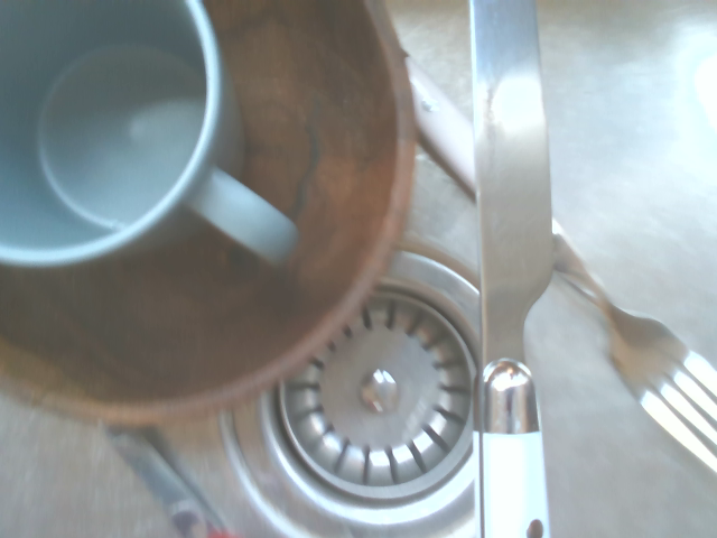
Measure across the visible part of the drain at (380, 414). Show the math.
Physical size ≈ 7.6 cm
Edges: (318, 475), (461, 337)
Size in the image = √((461 - 318)² + (475 - 337)²) = 199 px
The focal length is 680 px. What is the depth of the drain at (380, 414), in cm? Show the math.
Distance = focal length · physical size / size in the image = 680 · 7.6 / 199 = 26.0 cm
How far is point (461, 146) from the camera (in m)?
0.255
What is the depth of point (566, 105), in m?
0.260
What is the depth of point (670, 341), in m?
0.254
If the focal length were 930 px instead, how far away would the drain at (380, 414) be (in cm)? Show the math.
Distance = focal length · physical size / size in the image = 930 · 7.6 / 199 = 35.5 cm
